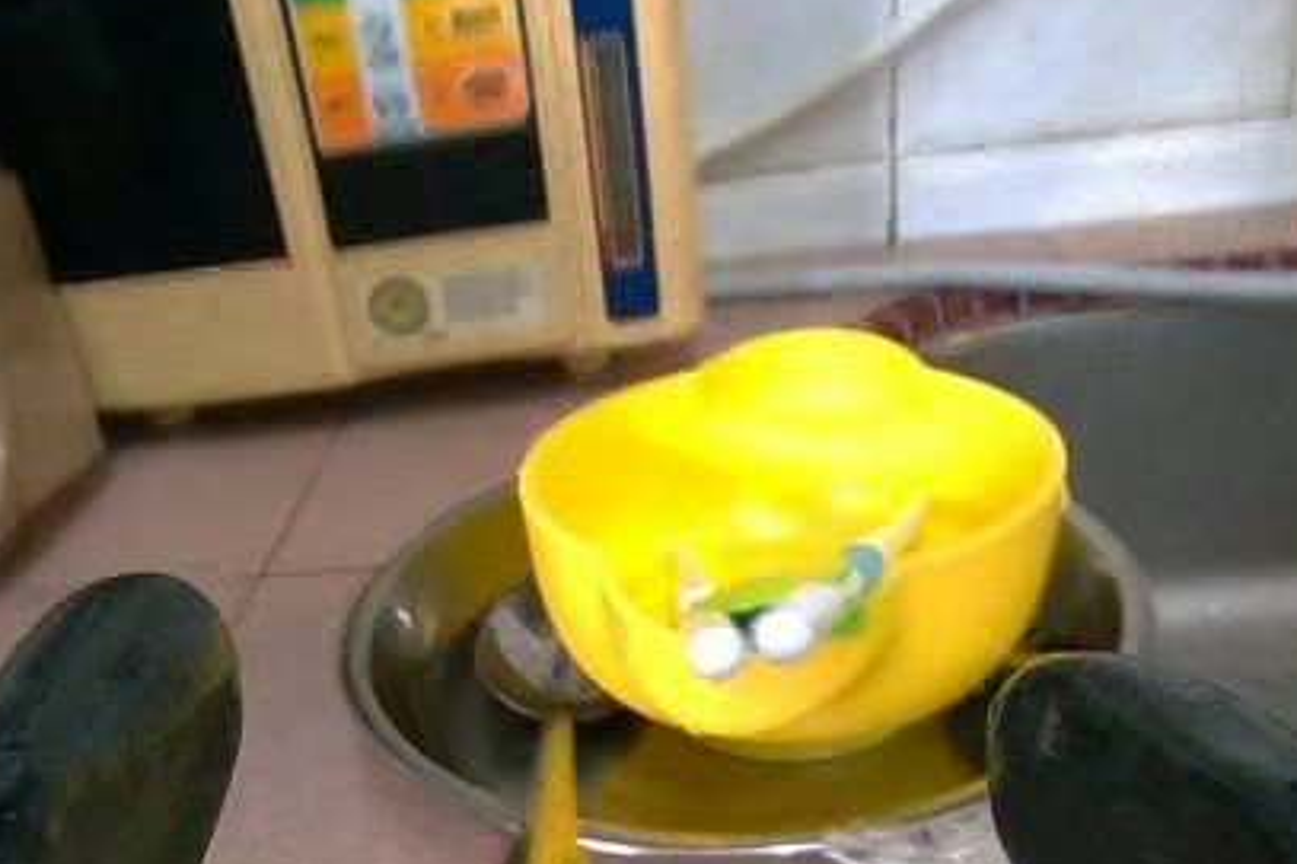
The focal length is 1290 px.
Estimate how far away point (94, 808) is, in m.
0.08
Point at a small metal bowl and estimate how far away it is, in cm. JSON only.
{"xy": [658, 789], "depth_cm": 26.2}
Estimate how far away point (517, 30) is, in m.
0.39
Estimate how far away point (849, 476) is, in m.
0.31
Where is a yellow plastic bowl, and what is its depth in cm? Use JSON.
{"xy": [775, 454], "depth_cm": 31.4}
